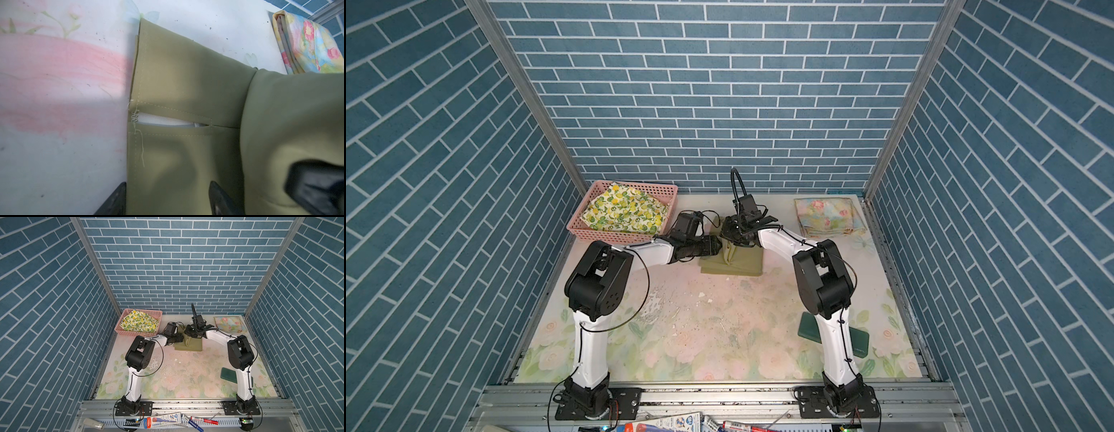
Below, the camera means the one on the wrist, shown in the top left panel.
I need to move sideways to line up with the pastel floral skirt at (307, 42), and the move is 32 centimeters right.
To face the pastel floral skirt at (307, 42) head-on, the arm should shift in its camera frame up.
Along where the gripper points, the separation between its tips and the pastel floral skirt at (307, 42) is 25 centimeters.
